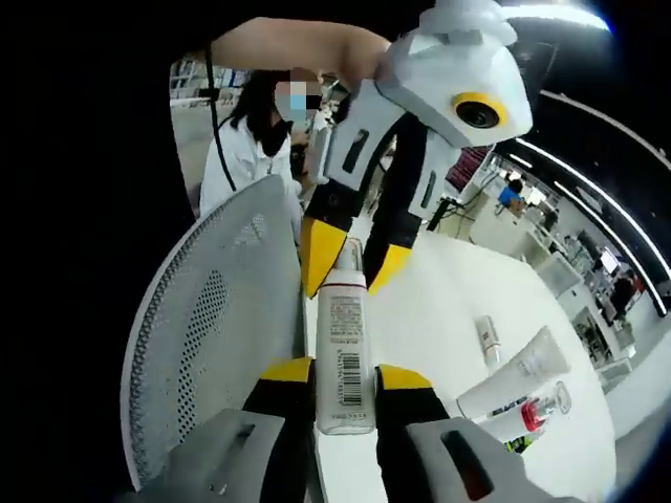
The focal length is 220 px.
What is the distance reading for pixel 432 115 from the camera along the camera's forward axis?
0.327 feet

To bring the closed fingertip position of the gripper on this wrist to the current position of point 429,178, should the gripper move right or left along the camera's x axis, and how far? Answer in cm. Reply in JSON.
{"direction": "right", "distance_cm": 4.3}

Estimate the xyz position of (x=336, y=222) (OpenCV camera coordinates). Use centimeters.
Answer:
(-0.7, -2.1, 11.8)

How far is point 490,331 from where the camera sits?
0.370 m

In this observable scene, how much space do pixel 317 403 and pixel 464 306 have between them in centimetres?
46.1

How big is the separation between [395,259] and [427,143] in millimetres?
82

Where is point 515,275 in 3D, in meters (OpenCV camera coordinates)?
(0.688, 0.056, 0.727)

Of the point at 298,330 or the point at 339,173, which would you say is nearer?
the point at 339,173

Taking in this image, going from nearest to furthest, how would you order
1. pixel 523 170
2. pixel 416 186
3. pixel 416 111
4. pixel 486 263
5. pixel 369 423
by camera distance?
1. pixel 369 423
2. pixel 416 111
3. pixel 416 186
4. pixel 486 263
5. pixel 523 170

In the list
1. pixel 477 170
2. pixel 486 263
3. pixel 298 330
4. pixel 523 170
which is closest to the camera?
pixel 298 330

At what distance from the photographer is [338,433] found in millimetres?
78

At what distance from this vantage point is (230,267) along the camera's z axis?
18.2 cm

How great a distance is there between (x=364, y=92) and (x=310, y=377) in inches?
5.96

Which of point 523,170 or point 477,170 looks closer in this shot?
point 477,170

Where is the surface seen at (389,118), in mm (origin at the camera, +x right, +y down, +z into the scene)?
(23, -83, 108)

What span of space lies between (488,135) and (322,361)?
0.497 feet

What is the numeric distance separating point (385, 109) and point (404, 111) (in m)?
0.013

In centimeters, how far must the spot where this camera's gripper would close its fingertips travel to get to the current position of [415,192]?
10.6

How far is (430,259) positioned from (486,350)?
0.919 ft

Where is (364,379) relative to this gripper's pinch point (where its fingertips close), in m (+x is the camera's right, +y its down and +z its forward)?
(-0.004, 0.001, -0.033)

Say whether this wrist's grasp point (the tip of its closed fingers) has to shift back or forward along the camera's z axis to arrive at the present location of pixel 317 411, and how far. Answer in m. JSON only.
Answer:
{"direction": "back", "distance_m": 0.043}

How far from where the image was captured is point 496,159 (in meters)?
4.233

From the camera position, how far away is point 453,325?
1.283 ft

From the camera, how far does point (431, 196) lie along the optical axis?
0.140 m

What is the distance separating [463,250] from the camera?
686mm

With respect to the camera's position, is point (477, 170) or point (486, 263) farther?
point (486, 263)

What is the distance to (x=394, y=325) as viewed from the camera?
13.75 inches
